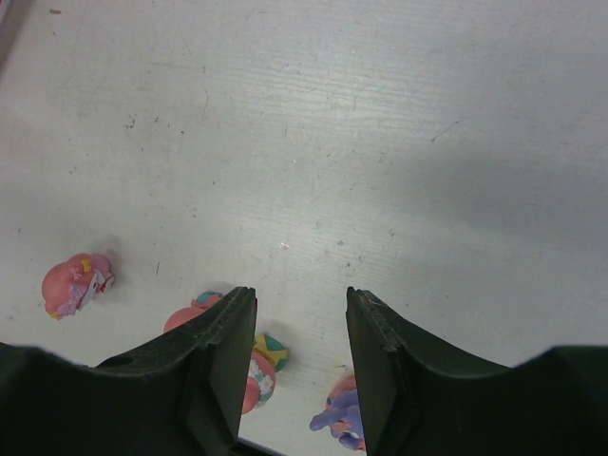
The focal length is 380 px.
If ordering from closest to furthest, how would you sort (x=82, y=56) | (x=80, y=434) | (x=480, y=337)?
(x=80, y=434)
(x=480, y=337)
(x=82, y=56)

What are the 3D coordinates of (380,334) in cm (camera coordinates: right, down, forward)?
(1.9, 2.6, 9.1)

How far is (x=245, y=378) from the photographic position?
13.3cm

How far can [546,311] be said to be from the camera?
247mm

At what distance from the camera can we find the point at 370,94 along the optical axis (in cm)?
25.1

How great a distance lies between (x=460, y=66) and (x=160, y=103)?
0.731 ft

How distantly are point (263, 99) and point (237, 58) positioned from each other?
0.118ft

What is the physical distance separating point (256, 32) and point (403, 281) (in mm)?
207

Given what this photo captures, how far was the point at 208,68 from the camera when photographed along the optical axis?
0.920 feet

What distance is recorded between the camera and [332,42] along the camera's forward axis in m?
0.251

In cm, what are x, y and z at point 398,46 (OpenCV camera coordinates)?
(6.2, -11.7, 24.0)

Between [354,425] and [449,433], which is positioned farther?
[354,425]

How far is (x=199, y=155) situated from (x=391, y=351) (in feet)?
0.832

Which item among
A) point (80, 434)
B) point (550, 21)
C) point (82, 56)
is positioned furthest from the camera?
point (82, 56)

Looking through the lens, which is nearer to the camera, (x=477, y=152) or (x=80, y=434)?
(x=80, y=434)

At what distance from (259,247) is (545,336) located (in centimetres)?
21.2

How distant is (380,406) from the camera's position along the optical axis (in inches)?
3.58

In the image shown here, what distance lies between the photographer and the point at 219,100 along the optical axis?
0.928 ft

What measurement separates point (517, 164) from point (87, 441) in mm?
258

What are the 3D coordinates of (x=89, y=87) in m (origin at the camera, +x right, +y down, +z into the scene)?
(-0.180, -0.118, 0.314)

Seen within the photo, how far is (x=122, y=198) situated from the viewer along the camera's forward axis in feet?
1.077

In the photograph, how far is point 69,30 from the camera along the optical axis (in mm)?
308

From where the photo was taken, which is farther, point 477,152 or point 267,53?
point 267,53
